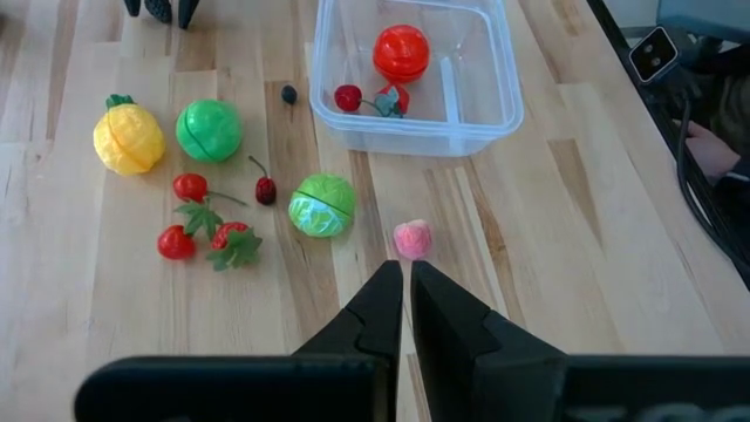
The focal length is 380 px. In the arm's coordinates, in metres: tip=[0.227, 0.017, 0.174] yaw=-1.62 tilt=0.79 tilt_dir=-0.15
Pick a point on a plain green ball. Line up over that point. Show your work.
Plain green ball: pixel (209, 122)
Where the gripper would land: (368, 350)
Offset right in the picture ≈ -0.131 m
Offset up in the picture ≈ 0.166 m
Picture right, in the arm's axes = (cos(yaw), sin(yaw)) = (cos(-1.62), sin(-1.62)) = (-0.049, -0.999)
Picture up, in the arm's axes = (-sin(yaw), cos(yaw)) = (0.999, -0.049)
Move = offset right * picture right + offset up * picture up = -0.131 * (-0.049, -0.999) + 0.166 * (0.999, -0.049) = (0.172, 0.123) m
Target = tip + move = (0.227, 0.017) + (0.172, 0.123) = (0.399, 0.140) m
Length of the move = sqrt(0.172^2 + 0.123^2) = 0.211 m
Lined up already (within 0.02 m)? 0.211 >= 0.02, so no
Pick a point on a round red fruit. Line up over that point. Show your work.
Round red fruit: pixel (176, 245)
Where the gripper would land: (368, 350)
Offset right in the picture ≈ -0.147 m
Offset up in the picture ≈ 0.071 m
Picture right, in the arm's axes = (cos(yaw), sin(yaw)) = (cos(-1.62), sin(-1.62)) = (-0.049, -0.999)
Picture up, in the arm's axes = (-sin(yaw), cos(yaw)) = (0.999, -0.049)
Move = offset right * picture right + offset up * picture up = -0.147 * (-0.049, -0.999) + 0.071 * (0.999, -0.049) = (0.078, 0.143) m
Target = tip + move = (0.227, 0.017) + (0.078, 0.143) = (0.305, 0.160) m
Length of the move = sqrt(0.078^2 + 0.143^2) = 0.163 m
Lined up already (within 0.02 m)? 0.163 >= 0.02, so no
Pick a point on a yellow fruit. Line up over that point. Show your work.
Yellow fruit: pixel (129, 136)
Where the gripper would land: (368, 350)
Offset right in the picture ≈ -0.188 m
Offset up in the picture ≈ 0.149 m
Picture right, in the arm's axes = (cos(yaw), sin(yaw)) = (cos(-1.62), sin(-1.62)) = (-0.049, -0.999)
Picture up, in the arm's axes = (-sin(yaw), cos(yaw)) = (0.999, -0.049)
Move = offset right * picture right + offset up * picture up = -0.188 * (-0.049, -0.999) + 0.149 * (0.999, -0.049) = (0.158, 0.181) m
Target = tip + move = (0.227, 0.017) + (0.158, 0.181) = (0.385, 0.198) m
Length of the move = sqrt(0.158^2 + 0.181^2) = 0.240 m
Lined up already (within 0.02 m)? 0.240 >= 0.02, so no
